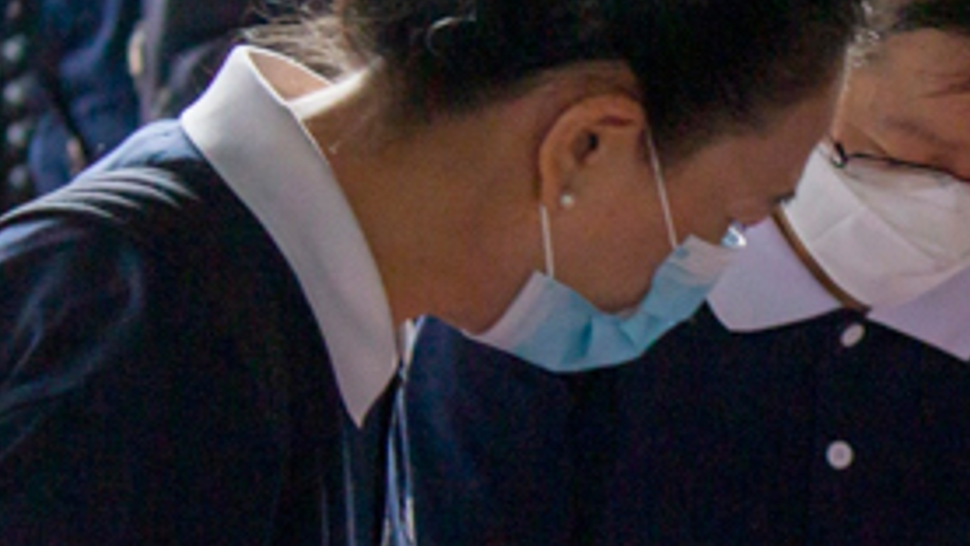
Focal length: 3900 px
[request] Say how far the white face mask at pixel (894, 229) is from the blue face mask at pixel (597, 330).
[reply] 0.19 m
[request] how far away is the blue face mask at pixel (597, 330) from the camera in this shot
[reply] 1.74 m
